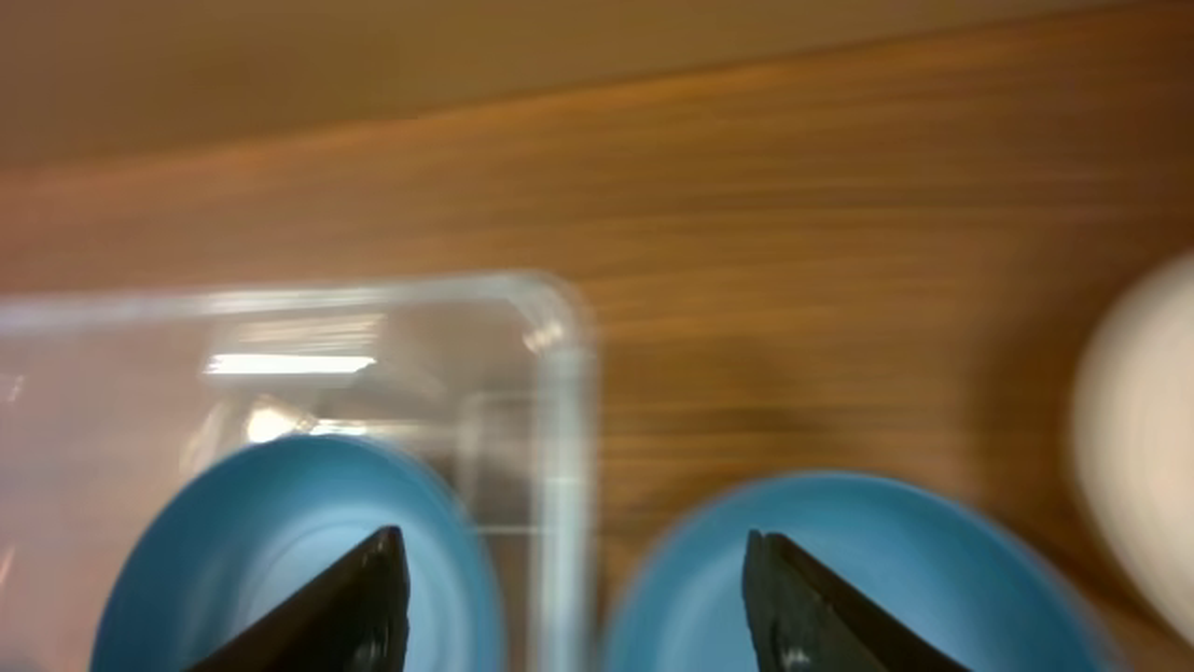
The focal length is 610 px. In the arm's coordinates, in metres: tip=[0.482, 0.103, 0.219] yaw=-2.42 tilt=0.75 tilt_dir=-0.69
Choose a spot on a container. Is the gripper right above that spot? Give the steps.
Container: pixel (437, 364)
Spot straight below the gripper: (657, 537)
Gap right in the image ≈ -0.126 m
Gap up in the image ≈ 0.093 m
Image right, in the arm's axes = (cos(yaw), sin(yaw)) = (cos(-2.42), sin(-2.42)) = (-0.751, -0.661)
Image up, in the arm's axes = (-sin(yaw), cos(yaw)) = (0.661, -0.751)
Move = gap right × image right + gap up × image up = -0.126 × (-0.751, -0.661) + 0.093 × (0.661, -0.751) = (0.156, 0.013) m
New position = tip + move = (0.482, 0.103) + (0.156, 0.013) = (0.638, 0.116) m
Length of the move = √(0.156² + 0.013²) = 0.157 m
Lined up (within 0.02 m)? 0.157 ≥ 0.02, so no
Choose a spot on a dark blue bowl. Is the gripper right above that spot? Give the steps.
Dark blue bowl: pixel (254, 529)
Spot straight below the gripper: (657, 537)
Gap right in the image ≈ -0.212 m
Gap up in the image ≈ 0.001 m
Image right, in the arm's axes = (cos(yaw), sin(yaw)) = (cos(-2.42), sin(-2.42)) = (-0.751, -0.661)
Image up, in the arm's axes = (-sin(yaw), cos(yaw)) = (0.661, -0.751)
Move = gap right × image right + gap up × image up = -0.212 × (-0.751, -0.661) + 0.001 × (0.661, -0.751) = (0.160, 0.139) m
New position = tip + move = (0.482, 0.103) + (0.160, 0.139) = (0.642, 0.242) m
Length of the move = √(0.160² + 0.139²) = 0.212 m
Lined up (within 0.02 m)? 0.212 ≥ 0.02, so no
